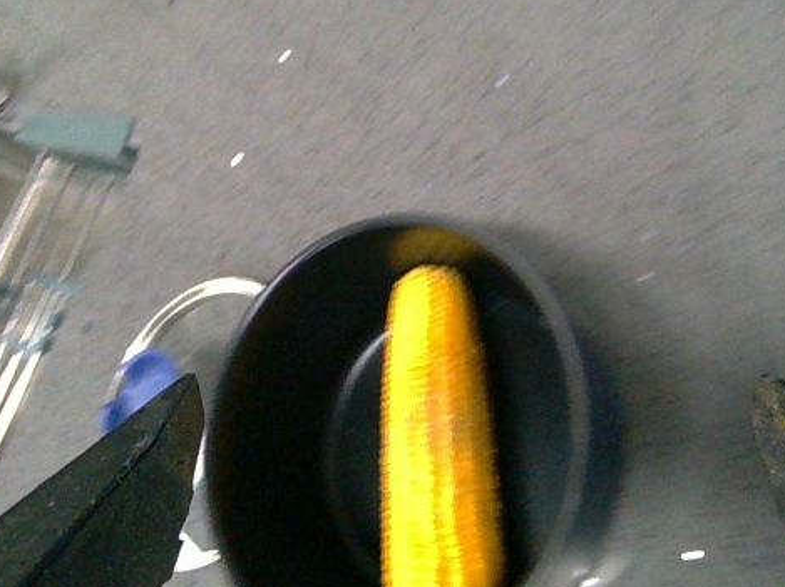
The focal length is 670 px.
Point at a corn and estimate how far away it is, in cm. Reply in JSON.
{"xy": [442, 547], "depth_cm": 25.7}
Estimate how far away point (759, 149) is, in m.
0.298
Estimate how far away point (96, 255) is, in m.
0.529
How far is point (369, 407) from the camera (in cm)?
34.5
